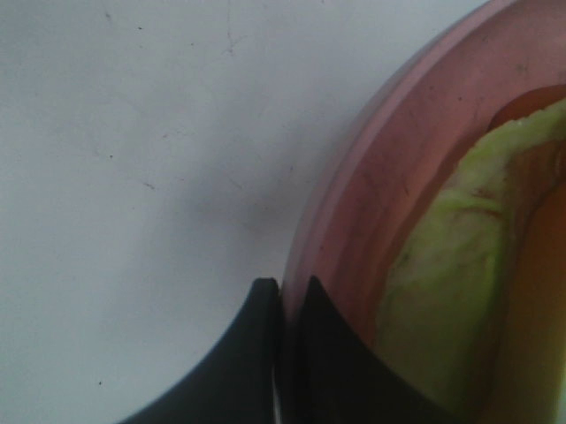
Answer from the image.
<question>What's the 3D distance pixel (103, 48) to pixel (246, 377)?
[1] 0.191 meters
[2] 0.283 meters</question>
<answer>1</answer>
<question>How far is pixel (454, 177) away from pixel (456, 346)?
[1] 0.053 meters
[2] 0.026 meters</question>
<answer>1</answer>
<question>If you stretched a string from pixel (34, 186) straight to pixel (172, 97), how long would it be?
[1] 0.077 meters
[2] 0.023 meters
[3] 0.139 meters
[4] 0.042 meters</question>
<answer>1</answer>
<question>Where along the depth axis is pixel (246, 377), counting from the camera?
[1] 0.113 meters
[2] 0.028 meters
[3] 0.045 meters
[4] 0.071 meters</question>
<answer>4</answer>
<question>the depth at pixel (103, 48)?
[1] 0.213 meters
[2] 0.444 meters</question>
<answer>1</answer>
